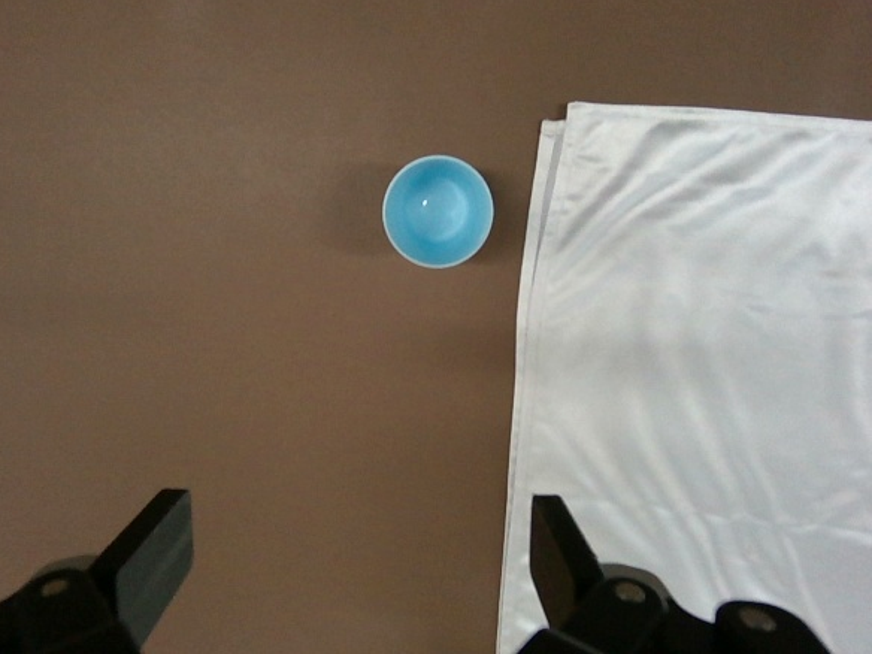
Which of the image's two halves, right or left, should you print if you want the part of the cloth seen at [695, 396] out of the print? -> left
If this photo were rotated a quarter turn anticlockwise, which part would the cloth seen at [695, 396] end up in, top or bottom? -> top
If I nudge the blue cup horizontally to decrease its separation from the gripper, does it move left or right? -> left
